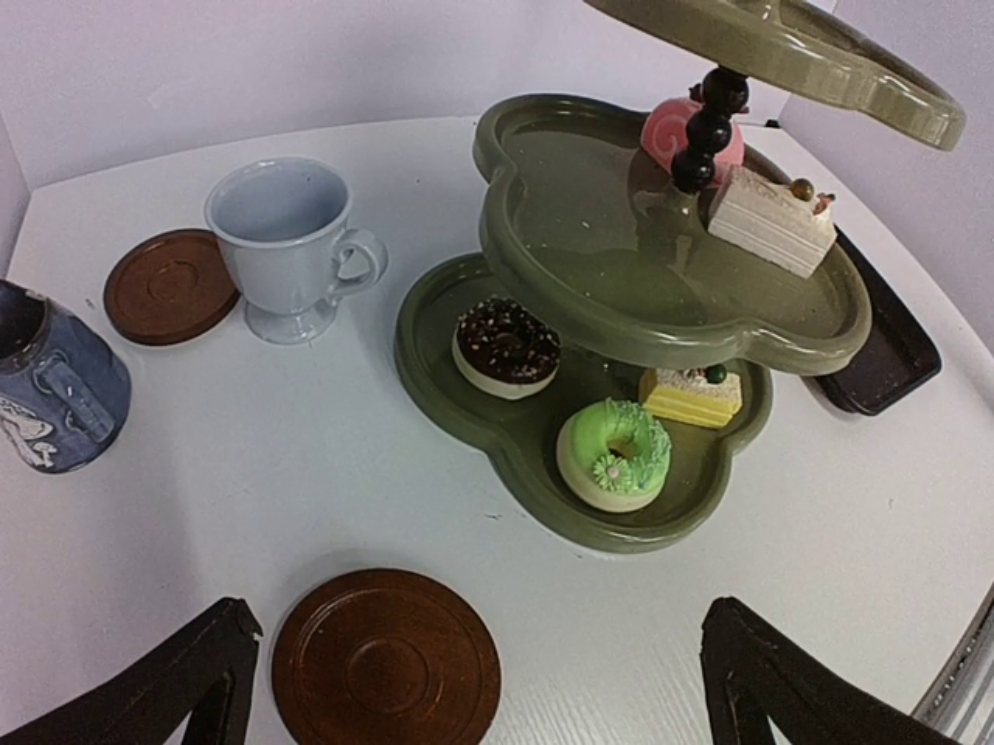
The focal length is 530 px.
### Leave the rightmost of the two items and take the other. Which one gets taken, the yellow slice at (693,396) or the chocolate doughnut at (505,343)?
the chocolate doughnut

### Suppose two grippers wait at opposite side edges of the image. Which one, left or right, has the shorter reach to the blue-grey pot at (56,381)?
left

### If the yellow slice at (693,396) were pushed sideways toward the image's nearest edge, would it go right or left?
right

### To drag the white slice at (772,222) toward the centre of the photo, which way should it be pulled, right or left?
left

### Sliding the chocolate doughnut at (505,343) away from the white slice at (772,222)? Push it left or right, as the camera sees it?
left

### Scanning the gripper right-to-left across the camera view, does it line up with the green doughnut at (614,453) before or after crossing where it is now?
before

